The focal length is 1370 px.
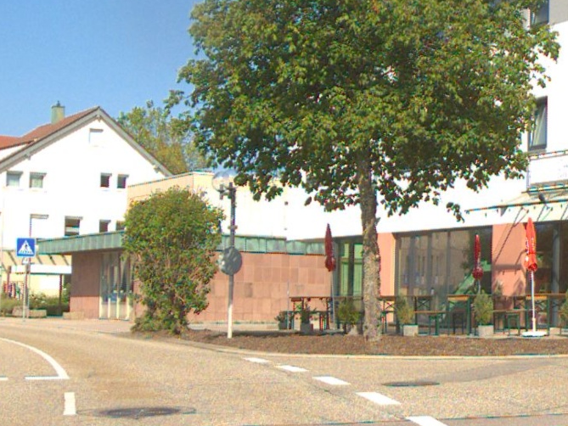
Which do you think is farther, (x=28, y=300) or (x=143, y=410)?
(x=28, y=300)

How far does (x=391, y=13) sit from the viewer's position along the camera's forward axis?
24514mm

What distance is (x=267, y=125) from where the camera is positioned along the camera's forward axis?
25839mm

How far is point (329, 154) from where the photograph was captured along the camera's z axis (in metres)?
27.2

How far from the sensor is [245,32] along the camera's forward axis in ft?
81.0

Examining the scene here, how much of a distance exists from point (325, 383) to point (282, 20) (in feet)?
28.3

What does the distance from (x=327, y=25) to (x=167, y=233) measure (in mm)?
10754

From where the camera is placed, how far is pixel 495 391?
17.1 meters

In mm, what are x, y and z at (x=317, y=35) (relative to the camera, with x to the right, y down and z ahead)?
(626, -3171, 25877)

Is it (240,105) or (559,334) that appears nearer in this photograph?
(240,105)

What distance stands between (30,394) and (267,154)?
39.0 ft

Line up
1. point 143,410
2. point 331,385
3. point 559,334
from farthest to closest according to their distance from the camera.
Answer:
point 559,334, point 331,385, point 143,410

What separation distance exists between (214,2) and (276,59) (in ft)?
5.71

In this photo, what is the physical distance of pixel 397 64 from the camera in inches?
1027

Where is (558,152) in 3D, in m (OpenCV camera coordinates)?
(6.49, -1.38, 32.15)

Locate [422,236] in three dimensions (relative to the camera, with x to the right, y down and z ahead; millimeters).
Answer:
(3825, 601, 37686)

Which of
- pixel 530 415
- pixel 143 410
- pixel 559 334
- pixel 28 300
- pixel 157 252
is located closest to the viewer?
pixel 530 415

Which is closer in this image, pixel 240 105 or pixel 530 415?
pixel 530 415

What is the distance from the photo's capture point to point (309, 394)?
17.9 m

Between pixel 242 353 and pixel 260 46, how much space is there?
5.99 metres

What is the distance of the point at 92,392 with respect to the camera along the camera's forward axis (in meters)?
18.9

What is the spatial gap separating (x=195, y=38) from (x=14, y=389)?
8675 mm

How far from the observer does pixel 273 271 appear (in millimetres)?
56463
